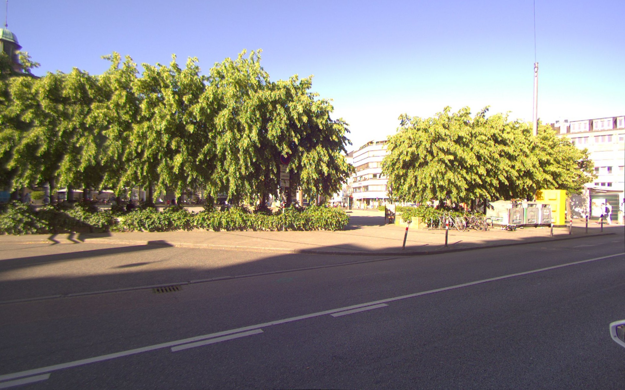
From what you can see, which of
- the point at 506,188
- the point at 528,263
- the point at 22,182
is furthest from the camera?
the point at 506,188

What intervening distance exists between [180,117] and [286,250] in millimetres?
7556

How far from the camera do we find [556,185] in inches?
929

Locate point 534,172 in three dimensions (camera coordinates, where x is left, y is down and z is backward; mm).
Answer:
(-13955, -1542, -20392)

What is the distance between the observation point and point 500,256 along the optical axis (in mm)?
9142

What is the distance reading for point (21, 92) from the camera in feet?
39.2

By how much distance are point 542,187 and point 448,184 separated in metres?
9.41

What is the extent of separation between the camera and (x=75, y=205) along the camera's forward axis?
13.7m

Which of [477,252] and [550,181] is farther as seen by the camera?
[550,181]

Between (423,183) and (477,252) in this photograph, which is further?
(423,183)

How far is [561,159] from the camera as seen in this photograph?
901 inches

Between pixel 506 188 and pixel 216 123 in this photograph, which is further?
pixel 506 188

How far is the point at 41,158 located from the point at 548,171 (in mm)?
28849

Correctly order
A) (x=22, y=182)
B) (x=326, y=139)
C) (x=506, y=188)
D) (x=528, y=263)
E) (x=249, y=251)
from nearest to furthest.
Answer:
(x=528, y=263) → (x=249, y=251) → (x=22, y=182) → (x=326, y=139) → (x=506, y=188)

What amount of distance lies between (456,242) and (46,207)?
1636 cm

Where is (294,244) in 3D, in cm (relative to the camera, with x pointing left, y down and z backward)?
(69, 149, -1063)

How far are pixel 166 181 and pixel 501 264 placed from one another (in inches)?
486

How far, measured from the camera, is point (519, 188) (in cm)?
2201

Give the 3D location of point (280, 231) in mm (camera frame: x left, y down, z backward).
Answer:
(1559, 1467, -14313)

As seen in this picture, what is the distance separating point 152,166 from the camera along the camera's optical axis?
13804 millimetres

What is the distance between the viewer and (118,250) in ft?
30.6

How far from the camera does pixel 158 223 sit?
45.9ft

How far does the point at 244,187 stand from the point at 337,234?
4530 mm
